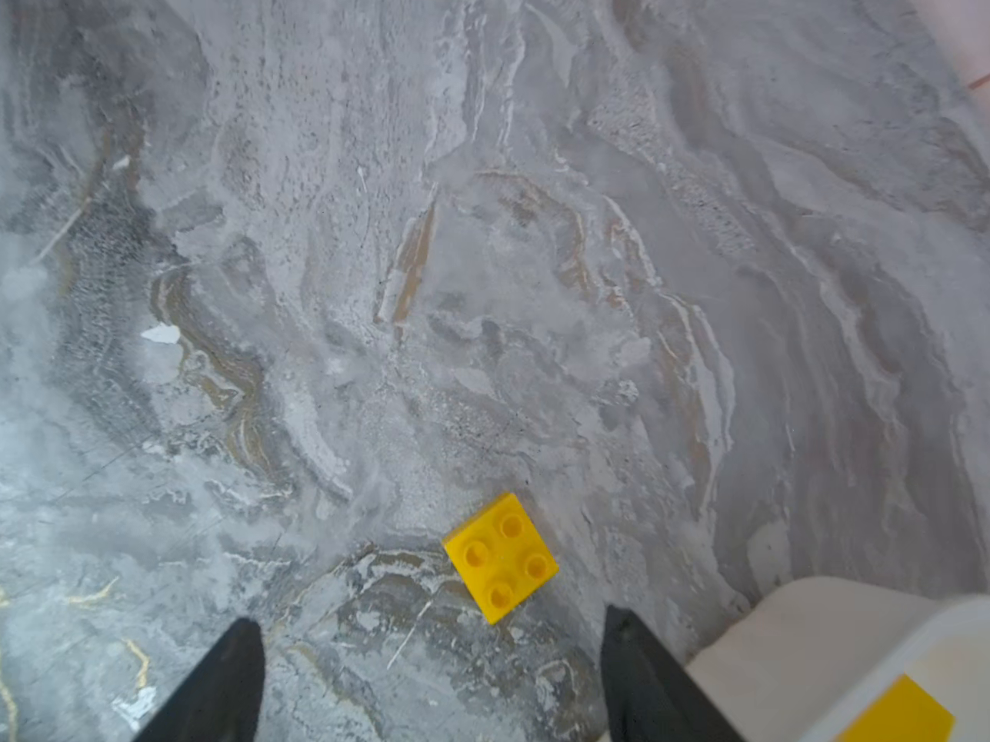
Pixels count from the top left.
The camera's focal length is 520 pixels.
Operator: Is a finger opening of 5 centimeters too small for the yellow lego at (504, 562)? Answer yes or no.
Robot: no
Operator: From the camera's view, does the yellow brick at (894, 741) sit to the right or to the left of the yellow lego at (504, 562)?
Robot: right
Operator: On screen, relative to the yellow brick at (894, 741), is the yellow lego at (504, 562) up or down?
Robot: up
